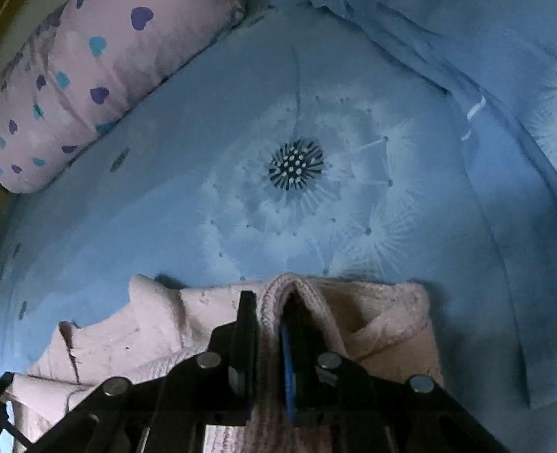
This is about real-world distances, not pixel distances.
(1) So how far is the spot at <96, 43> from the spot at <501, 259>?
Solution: around 62.0 cm
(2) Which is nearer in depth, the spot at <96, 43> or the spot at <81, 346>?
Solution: the spot at <81, 346>
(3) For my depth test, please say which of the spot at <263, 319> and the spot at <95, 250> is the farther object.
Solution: the spot at <95, 250>
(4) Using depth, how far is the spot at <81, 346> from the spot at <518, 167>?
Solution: around 38.2 cm
